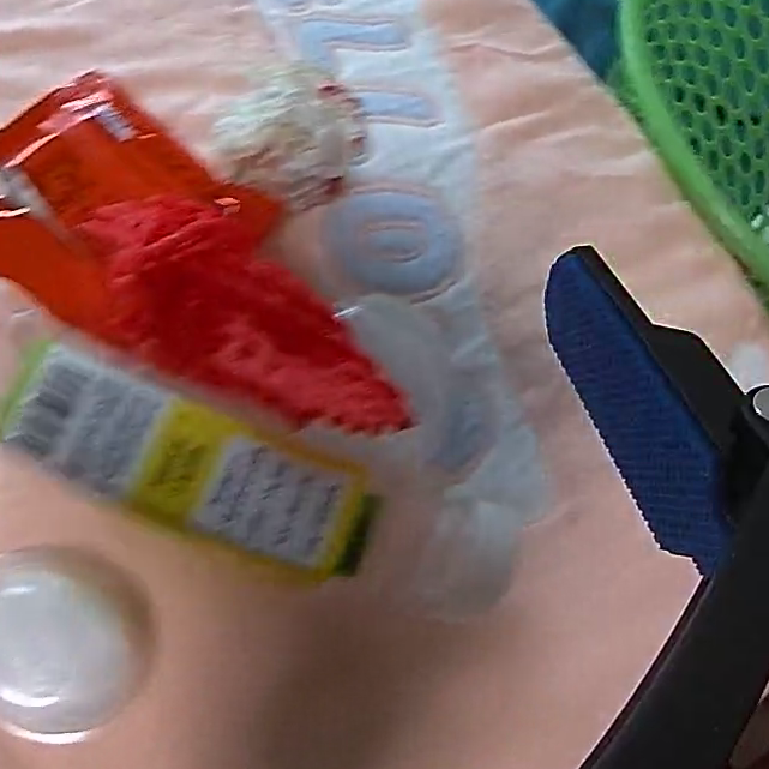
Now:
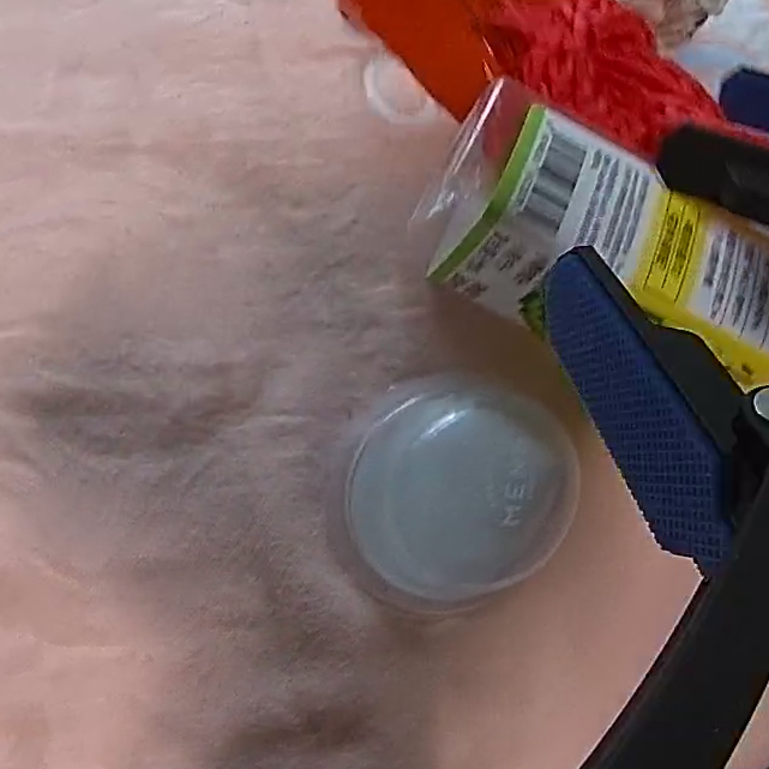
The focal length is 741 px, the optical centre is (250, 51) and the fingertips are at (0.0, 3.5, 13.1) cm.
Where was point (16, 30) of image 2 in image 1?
out of view
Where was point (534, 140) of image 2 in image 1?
[31, 376]
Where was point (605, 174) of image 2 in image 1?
[104, 402]
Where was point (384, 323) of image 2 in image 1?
out of view
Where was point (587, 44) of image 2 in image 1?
[137, 262]
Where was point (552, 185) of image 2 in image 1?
[45, 414]
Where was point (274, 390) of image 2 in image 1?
out of view
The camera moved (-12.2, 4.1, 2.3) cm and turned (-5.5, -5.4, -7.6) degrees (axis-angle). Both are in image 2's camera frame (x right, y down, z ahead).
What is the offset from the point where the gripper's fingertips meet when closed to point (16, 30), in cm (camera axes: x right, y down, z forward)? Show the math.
Same point in image 1: out of view, so can't triangulate
Depth by eye ≈ 25.0 cm
Right of the camera ≈ -8.2 cm
Down from the camera ≈ -0.7 cm
Offset = (right, down, depth) − fingertips = (-8.2, -0.7, 25.0) − (0.0, 3.5, 13.1) = (-8.2, -4.2, 11.9) cm
Between the fingers? no
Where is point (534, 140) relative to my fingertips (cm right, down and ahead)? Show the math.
Same point in image 1: (31, 376)
Lens distortion: too large to triangulate
Depth by eye ≈ 17.5 cm
Right of the camera ≈ 7.1 cm
Down from the camera ≈ 2.2 cm
Offset = (right, down, depth) − fingertips = (7.1, 2.2, 17.5) − (0.0, 3.5, 13.1) = (7.1, -1.3, 4.4) cm
Between the fingers? no
